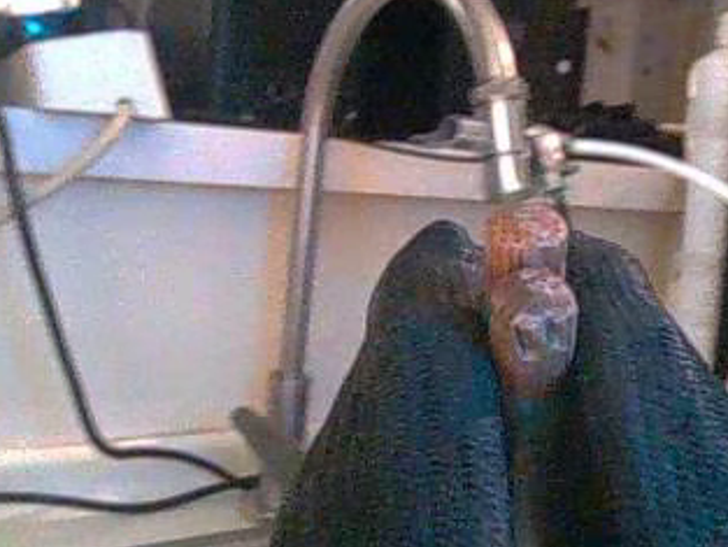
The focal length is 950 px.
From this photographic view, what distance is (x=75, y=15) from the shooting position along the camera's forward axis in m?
0.528

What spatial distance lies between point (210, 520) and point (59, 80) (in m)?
0.279

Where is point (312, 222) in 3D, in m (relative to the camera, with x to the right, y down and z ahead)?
(-0.031, -0.031, 0.574)

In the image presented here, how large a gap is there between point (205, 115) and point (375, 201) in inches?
5.50

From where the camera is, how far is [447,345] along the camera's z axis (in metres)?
0.075

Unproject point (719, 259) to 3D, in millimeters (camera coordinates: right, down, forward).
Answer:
(265, -10, 682)

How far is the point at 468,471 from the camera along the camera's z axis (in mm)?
64

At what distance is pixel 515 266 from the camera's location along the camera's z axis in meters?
0.081

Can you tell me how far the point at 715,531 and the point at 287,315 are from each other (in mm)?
527

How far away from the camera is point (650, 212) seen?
796mm

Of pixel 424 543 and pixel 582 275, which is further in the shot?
pixel 582 275

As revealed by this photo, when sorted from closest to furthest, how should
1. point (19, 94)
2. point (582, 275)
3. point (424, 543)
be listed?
point (424, 543) → point (582, 275) → point (19, 94)

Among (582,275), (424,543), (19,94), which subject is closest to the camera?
(424,543)

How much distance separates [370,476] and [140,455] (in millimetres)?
510

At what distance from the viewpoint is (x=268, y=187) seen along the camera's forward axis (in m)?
0.603

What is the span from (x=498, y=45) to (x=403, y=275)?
352 millimetres

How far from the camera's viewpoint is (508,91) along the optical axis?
1.344 feet

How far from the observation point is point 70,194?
1.822 ft

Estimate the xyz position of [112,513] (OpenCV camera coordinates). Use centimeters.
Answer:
(-15.0, 14.4, 58.3)

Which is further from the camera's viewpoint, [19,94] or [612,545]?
[19,94]

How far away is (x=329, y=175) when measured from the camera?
620 mm

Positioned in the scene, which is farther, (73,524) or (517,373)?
(73,524)

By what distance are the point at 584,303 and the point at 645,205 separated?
0.738m
